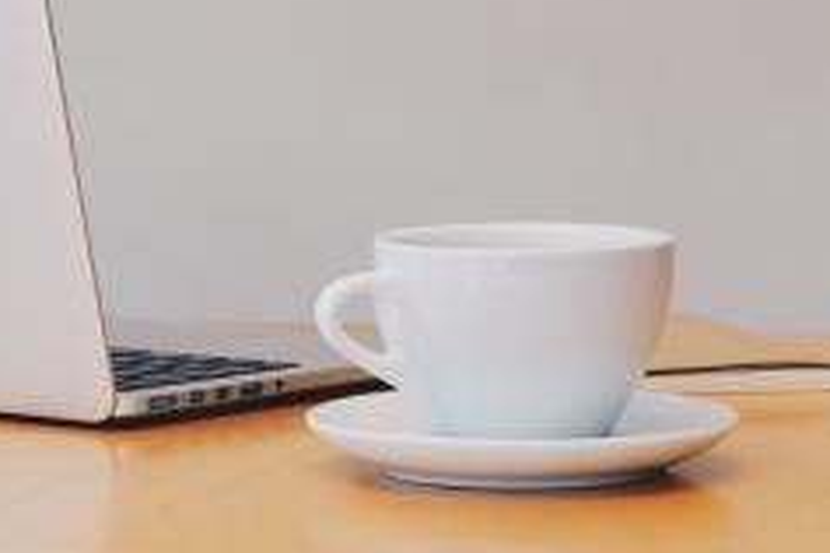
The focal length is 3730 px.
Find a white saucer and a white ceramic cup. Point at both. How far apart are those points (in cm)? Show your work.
White saucer: at (523, 456), depth ≈ 120.0 cm
White ceramic cup: at (509, 323), depth ≈ 121.8 cm
Difference across the image ≈ 4.3 cm
Depth difference = 121.8 − 120.0 = 1.8 cm
Total distance = √(difference across the image² + depth difference²) = √(4.3² + 1.8²) = 4.7 cm
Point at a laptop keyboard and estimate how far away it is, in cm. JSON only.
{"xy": [180, 369], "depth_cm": 146.6}
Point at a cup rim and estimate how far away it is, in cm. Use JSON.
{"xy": [523, 246], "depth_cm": 128.9}
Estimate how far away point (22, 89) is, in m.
1.331
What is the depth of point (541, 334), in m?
1.219
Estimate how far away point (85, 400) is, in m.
1.364
